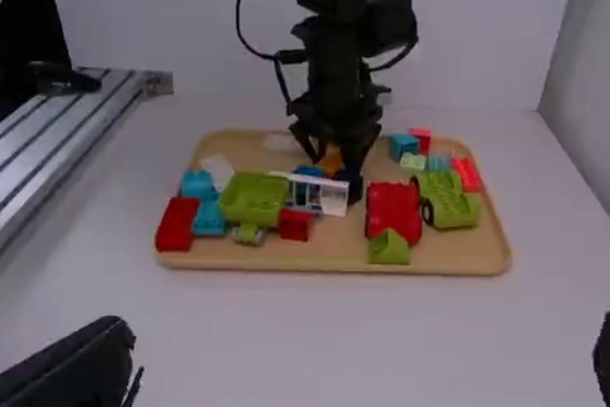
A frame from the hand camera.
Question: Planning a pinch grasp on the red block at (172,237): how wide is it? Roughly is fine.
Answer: 3cm wide.

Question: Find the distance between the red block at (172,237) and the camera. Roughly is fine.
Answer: Around 50cm.

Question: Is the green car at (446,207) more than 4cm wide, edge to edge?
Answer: Yes.

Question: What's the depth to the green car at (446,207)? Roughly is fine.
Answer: Depth: 57cm.

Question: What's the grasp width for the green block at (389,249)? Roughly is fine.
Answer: That'd be about 4cm.

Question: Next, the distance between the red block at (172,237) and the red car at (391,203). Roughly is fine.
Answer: Approximately 24cm.

